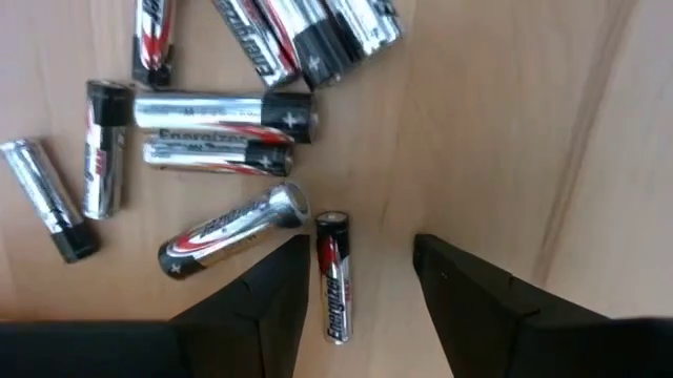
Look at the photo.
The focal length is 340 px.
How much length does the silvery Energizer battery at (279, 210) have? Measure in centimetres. I'd put the silvery Energizer battery at (279, 210) at 4.8 centimetres.
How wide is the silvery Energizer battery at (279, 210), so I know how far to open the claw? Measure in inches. Roughly 0.4 inches.
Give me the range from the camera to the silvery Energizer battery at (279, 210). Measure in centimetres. Maybe 9.3 centimetres.
